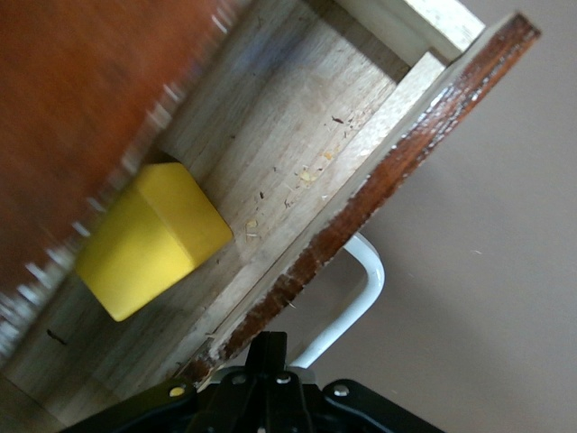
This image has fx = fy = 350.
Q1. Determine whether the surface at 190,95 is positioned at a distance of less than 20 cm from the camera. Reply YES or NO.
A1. YES.

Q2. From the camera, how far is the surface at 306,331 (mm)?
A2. 324 mm.

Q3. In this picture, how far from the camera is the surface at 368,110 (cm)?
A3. 14.8 cm.

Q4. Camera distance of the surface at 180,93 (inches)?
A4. 3.6 in.

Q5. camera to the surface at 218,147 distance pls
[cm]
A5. 16.2 cm.

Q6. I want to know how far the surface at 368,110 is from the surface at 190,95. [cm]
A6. 7.9 cm.

